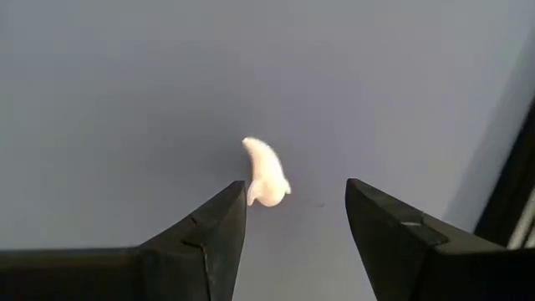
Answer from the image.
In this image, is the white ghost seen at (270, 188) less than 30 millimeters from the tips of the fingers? yep
